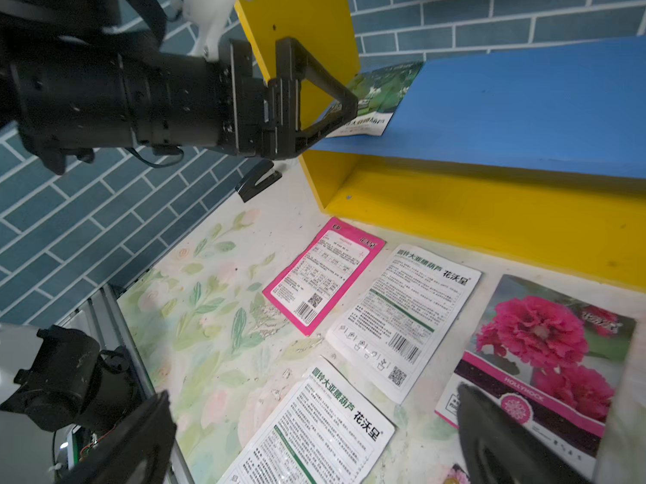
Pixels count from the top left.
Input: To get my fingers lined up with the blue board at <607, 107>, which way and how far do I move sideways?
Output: right: 26.9 centimetres
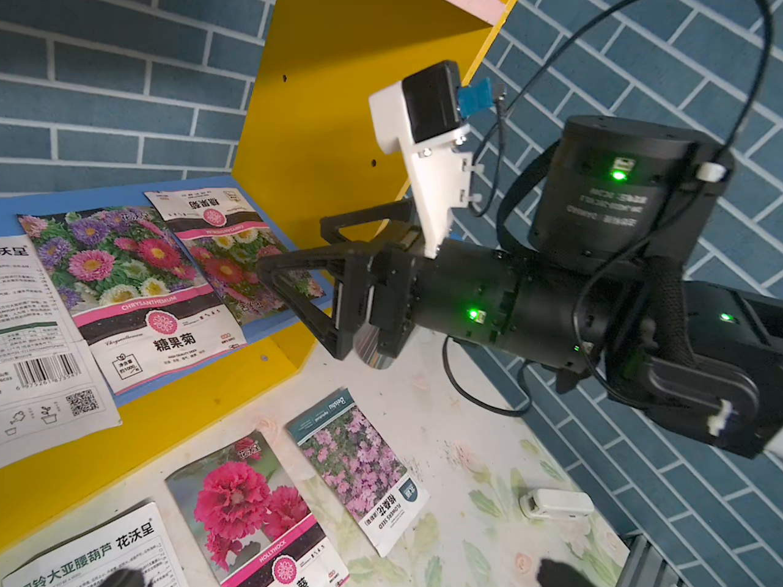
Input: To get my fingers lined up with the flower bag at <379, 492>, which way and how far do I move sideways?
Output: right: 4.8 centimetres
